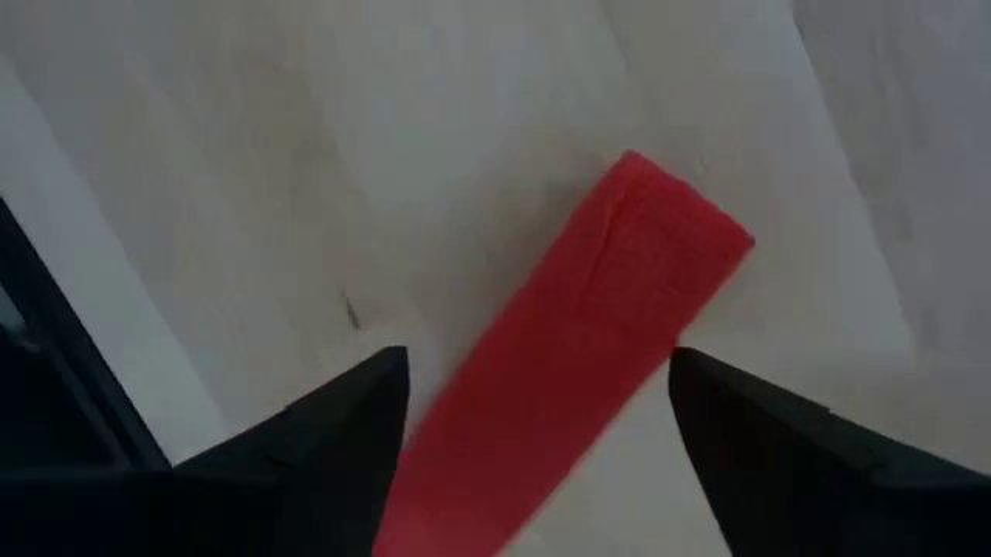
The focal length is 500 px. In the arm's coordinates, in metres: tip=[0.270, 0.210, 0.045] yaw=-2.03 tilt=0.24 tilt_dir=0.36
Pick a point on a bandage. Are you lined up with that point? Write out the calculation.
Bandage: pixel (573, 364)
Going straight down, the gripper lands at: (552, 347)
Offset right in the picture: about 0.005 m
Offset up in the picture: about -0.003 m
Picture right, in the arm's axes = (cos(yaw), sin(yaw)) = (cos(-2.03), sin(-2.03)) = (-0.443, -0.896)
Picture up, in the arm's axes = (-sin(yaw), cos(yaw)) = (0.896, -0.443)
Move = offset right * picture right + offset up * picture up = 0.005 * (-0.443, -0.896) + (-0.003) * (0.896, -0.443) = (-0.005, -0.003) m
Goal = tip + move = (0.270, 0.210) + (-0.005, -0.003) = (0.265, 0.207) m
Distance to move = sqrt((-0.005)^2 + (-0.003)^2) = 0.006 m
Lined up (within 0.02 m)? 0.006 < 0.02, so yes
